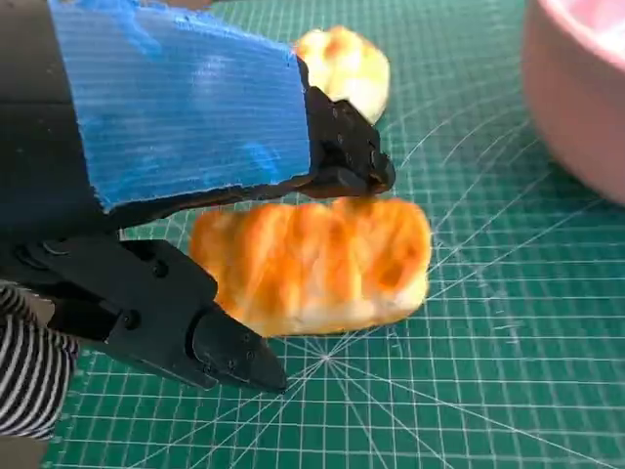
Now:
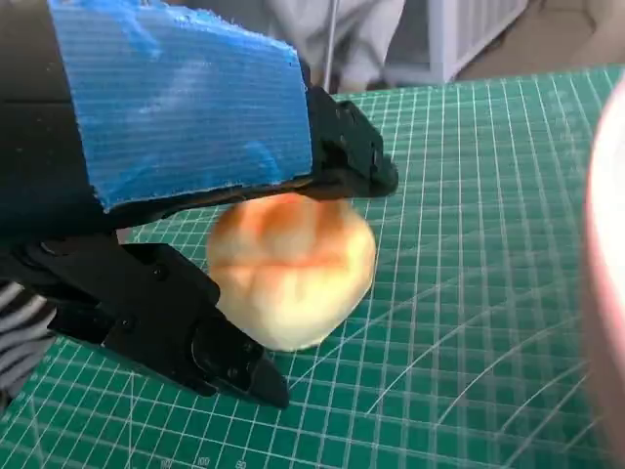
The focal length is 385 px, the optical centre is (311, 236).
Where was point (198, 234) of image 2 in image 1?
hidden
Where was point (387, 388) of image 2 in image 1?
[409, 154]
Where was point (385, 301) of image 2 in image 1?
[395, 113]
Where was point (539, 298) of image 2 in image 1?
[488, 101]
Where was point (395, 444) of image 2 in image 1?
[420, 176]
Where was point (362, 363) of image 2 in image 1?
[390, 145]
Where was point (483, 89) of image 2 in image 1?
out of view
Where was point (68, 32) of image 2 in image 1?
on the gripper
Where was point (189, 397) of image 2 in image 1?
hidden
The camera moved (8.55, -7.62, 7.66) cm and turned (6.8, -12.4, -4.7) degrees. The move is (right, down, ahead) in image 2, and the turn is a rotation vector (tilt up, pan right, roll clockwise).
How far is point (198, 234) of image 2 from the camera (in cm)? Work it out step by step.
In image 1: hidden, so can't triangulate
Estimated depth ≈ 23.4 cm
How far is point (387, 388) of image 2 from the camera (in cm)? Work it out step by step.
In image 1: (409, 154)
Lens distortion: small
Corrected for the turn = (409, 154) rotated by (-6.8, 12.4, 4.7) degrees = (507, 208)
Shift in y = 208 - 388 = -180 px
Pixels from centre = 208 - 236 = -28 px
Depth = (focal length * move down - pixels from centre * move ahead) / shift = (385 * (-7.62) - (-28) * 7.66) / (-180) = (-2933.7 - (-214.48)) / (-180) = -2719.22 / (-180) = 15.1 cm
